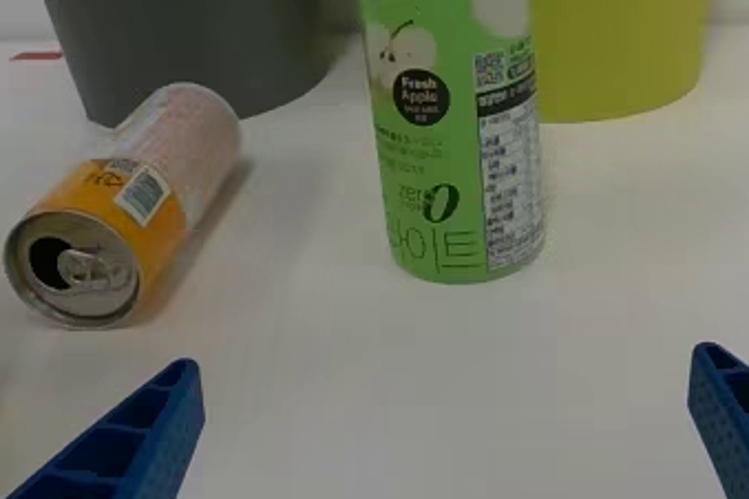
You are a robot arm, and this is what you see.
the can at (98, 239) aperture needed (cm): 5
